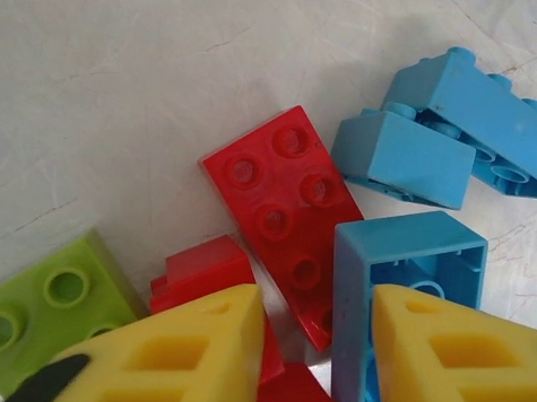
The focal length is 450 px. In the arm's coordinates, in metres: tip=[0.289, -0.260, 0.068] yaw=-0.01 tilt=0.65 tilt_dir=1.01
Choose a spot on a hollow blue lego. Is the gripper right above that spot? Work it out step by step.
Hollow blue lego: pixel (412, 241)
Spot straight below the gripper: (277, 279)
Offset right in the image: about 0.022 m
Offset up in the image: about 0.013 m
Image right, in the arm's axes = (cos(yaw), sin(yaw)) = (cos(-0.01), sin(-0.01)) = (1.000, -0.010)
Image up, in the arm's axes = (-sin(yaw), cos(yaw)) = (0.010, 1.000)
Move = offset right * image right + offset up * image up = 0.022 * (1.000, -0.010) + 0.013 * (0.010, 1.000) = (0.022, 0.013) m
New position = tip + move = (0.289, -0.260) + (0.022, 0.013) = (0.311, -0.247) m
Length of the move = sqrt(0.022^2 + 0.013^2) = 0.026 m
Lined up (within 0.02 m)? 0.026 >= 0.02, so no
